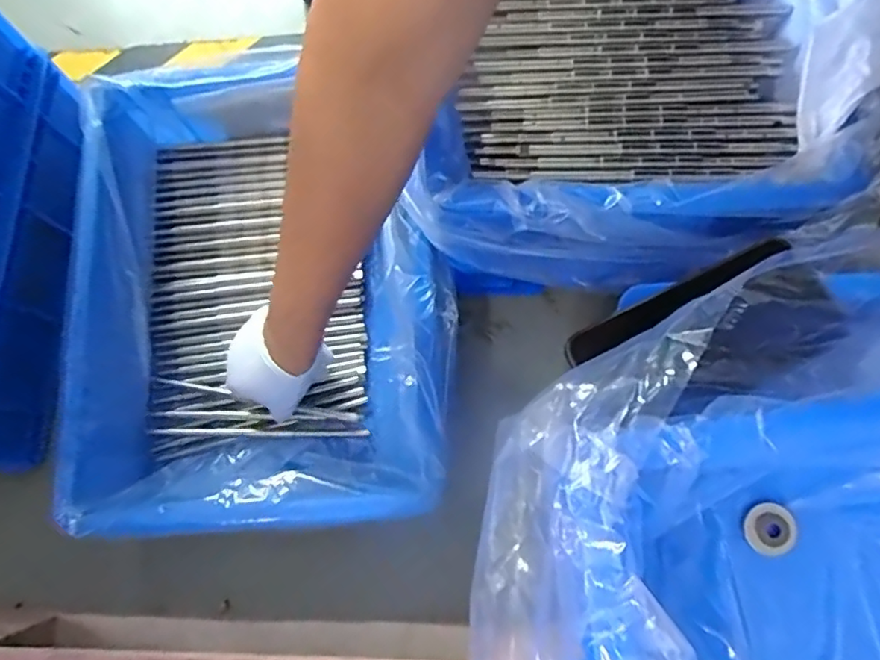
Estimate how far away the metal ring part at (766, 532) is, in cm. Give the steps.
Edges: (742, 529), (797, 529)
Actual span ≈ 3.1 cm
Span in the image = 797 - 742 = 55 px
Focal length ≈ 570 px
Distance from the camera = focal length × actual span / span in the image = 570 × 3.1 / 55 = 32.1 cm
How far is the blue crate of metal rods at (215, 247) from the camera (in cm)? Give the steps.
Edges: (253, 38), (253, 530)
Actual span ≈ 45.8 cm
Span in the image = 530 - 38 = 492 px
Distance from the camera = focal length × actual span / span in the image = 570 × 45.8 / 492 = 53.1 cm
